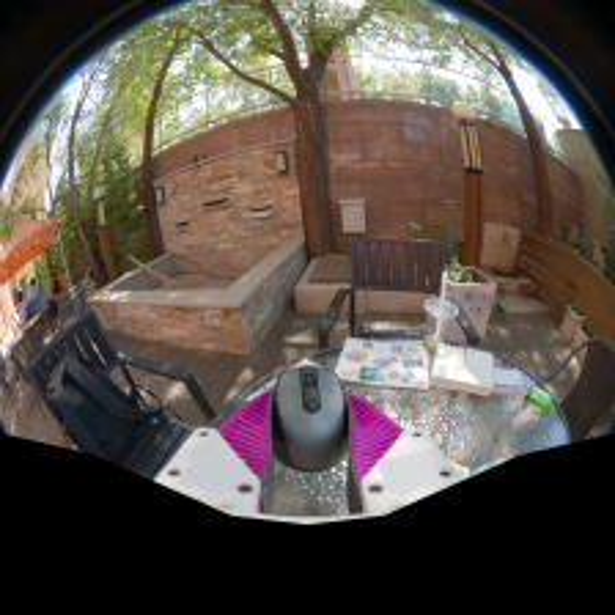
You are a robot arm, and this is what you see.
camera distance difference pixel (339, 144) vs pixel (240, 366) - 1.0 m
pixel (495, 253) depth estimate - 2.6 m
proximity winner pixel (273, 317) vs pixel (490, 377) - Pixel (490, 377)
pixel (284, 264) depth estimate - 2.4 m
